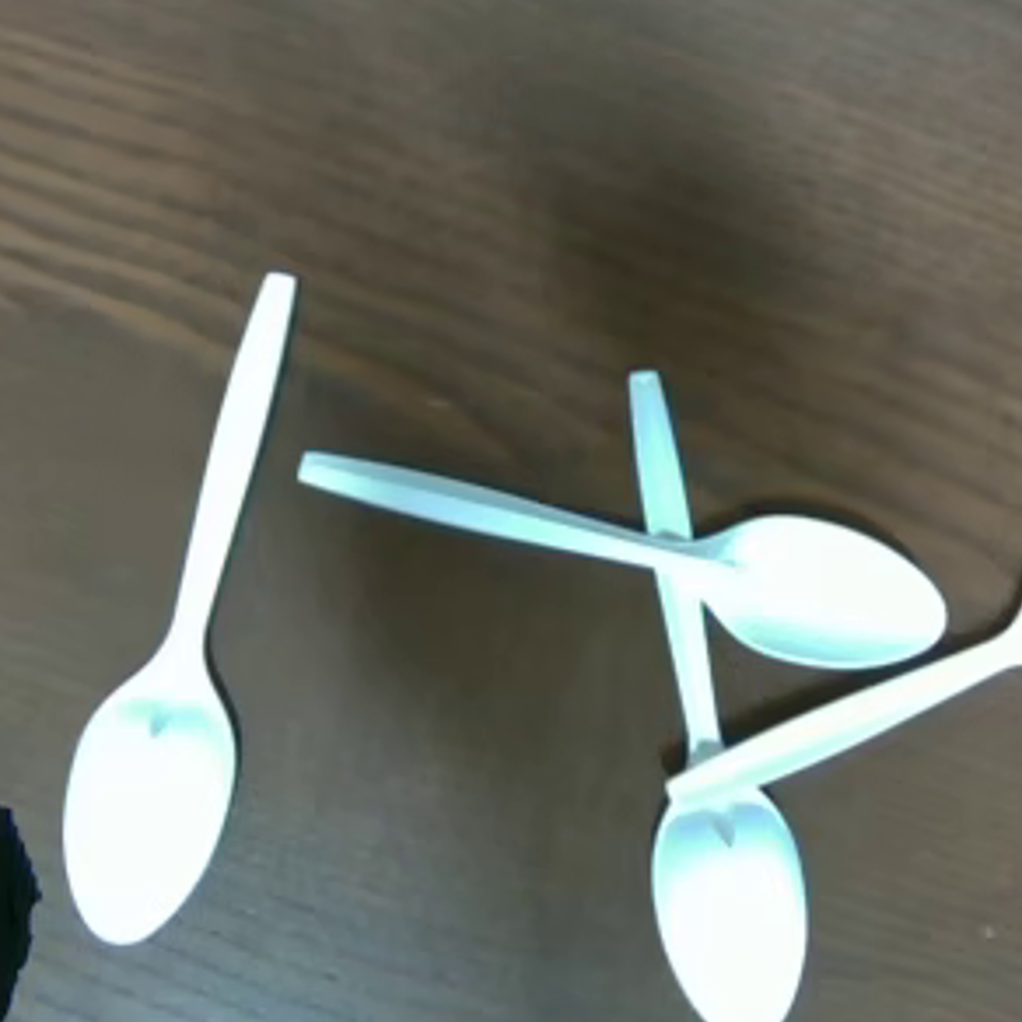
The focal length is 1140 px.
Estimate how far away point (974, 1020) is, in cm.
27.7
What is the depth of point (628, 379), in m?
0.314
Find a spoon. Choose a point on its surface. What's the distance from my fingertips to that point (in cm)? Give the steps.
Where the fingertips would meet: at (536, 866), depth ≈ 9.5 cm
Spoon: at (155, 761), depth ≈ 26.5 cm
Ahead = object depth - fingertip depth = 26.5 - 9.5 = 17.0 cm
Right of the fingertips ≈ -9.1 cm
Down from the fingertips ≈ 3.6 cm
Straight-line distance = √(ahead² + right² + down²) = √(17.0² + (-9.1)² + 3.6²) = 19.6 cm
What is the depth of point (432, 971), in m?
0.266
